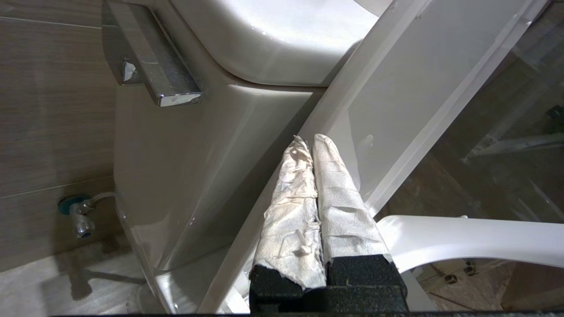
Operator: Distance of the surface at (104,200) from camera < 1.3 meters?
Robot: Yes.
